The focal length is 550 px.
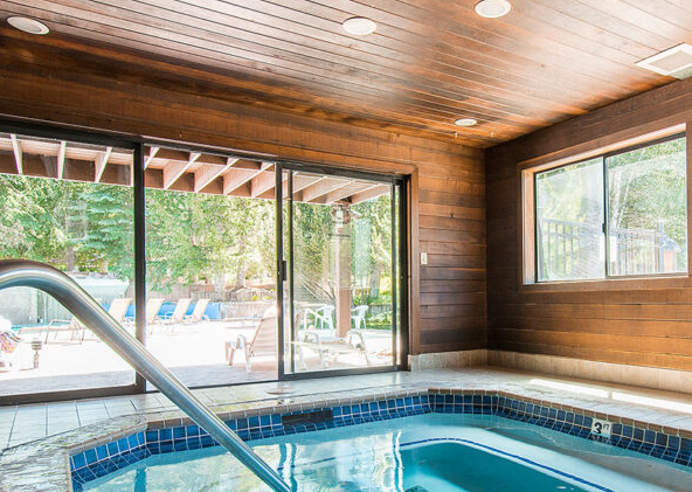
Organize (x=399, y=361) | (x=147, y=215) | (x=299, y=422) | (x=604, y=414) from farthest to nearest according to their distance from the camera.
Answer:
(x=399, y=361) → (x=147, y=215) → (x=299, y=422) → (x=604, y=414)

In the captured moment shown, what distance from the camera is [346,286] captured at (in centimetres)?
536

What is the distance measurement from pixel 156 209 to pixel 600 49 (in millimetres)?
3603

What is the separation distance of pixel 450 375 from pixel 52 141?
3.76 metres

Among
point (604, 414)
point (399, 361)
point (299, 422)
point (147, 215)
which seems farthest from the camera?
point (399, 361)

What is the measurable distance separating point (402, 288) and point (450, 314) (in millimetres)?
615

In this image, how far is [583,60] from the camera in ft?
12.6

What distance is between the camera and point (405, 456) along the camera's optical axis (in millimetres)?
3358

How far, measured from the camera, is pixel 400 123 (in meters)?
5.30

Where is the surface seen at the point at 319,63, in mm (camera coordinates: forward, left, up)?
(4053, 168, 1286)

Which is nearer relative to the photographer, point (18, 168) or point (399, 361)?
point (18, 168)

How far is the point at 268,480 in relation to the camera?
5.61 ft

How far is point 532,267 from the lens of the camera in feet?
18.0

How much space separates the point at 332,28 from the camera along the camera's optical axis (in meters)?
3.55

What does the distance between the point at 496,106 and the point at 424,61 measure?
1.14 m

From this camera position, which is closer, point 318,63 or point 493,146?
point 318,63

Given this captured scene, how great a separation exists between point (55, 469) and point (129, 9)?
8.29 ft

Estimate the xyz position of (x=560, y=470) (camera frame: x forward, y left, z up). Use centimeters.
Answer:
(291, -122, -128)

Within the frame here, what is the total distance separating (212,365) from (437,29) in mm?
4175

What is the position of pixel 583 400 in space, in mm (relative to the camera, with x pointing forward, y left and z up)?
(3671, -1699, -1101)

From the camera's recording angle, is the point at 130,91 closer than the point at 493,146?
Yes

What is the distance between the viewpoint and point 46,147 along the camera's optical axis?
434 centimetres

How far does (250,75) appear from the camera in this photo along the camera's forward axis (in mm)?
4299
